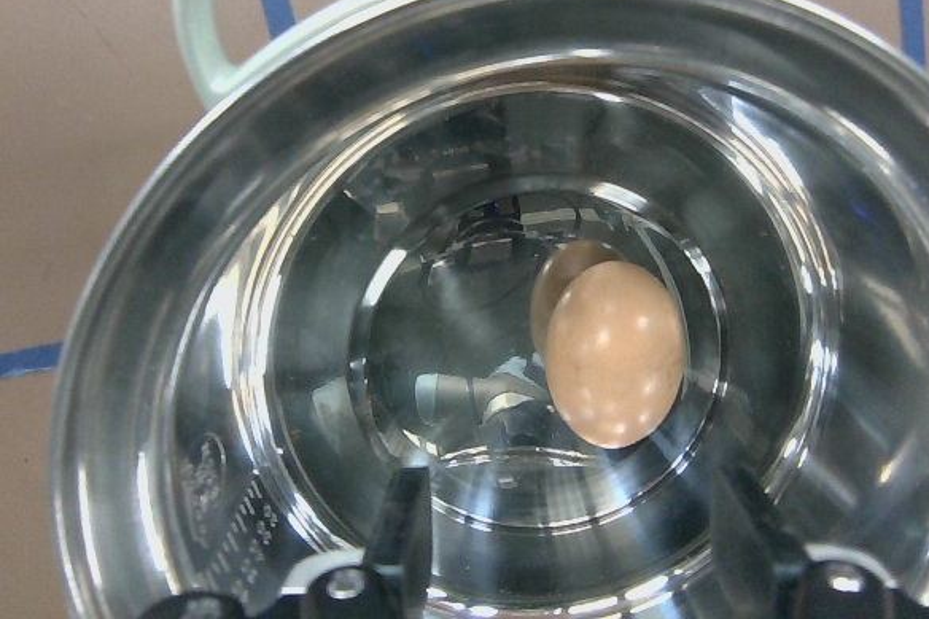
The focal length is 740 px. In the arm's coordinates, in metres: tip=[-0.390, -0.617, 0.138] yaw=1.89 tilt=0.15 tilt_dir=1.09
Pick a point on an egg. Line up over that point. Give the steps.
Egg: pixel (616, 355)
Going straight down, the gripper lands at: (514, 332)
Offset right in the picture ≈ 0.027 m
Offset up in the picture ≈ 0.007 m, ignoring height (the point only appears below the landing spot because of the viewpoint)
Picture right, in the arm's axes = (cos(yaw), sin(yaw)) = (cos(1.89), sin(1.89)) = (-0.314, 0.949)
Picture up, in the arm's axes = (-sin(yaw), cos(yaw)) = (-0.949, -0.314)
Move = offset right × picture right + offset up × picture up = 0.027 × (-0.314, 0.949) + 0.007 × (-0.949, -0.314) = (-0.015, 0.023) m
New position = tip + move = (-0.390, -0.617) + (-0.015, 0.023) = (-0.405, -0.594) m
Length of the move = √((-0.015)² + 0.023²) = 0.027 m
Lined up to begin with (within 0.02 m)? 0.027 ≥ 0.02, so no
